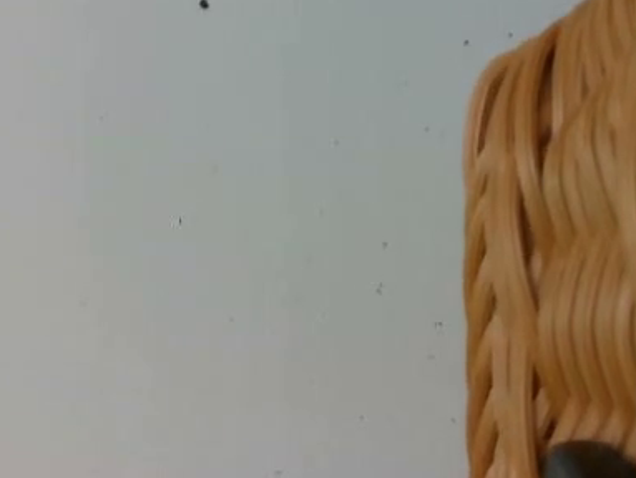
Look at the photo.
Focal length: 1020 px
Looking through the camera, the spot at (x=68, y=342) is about 9.0in away.
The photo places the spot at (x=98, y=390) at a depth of 9.1in.
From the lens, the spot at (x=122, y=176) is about 9.3in away.
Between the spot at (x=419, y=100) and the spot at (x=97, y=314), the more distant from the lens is the spot at (x=419, y=100).
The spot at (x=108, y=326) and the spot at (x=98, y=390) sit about 0.6in from each other.
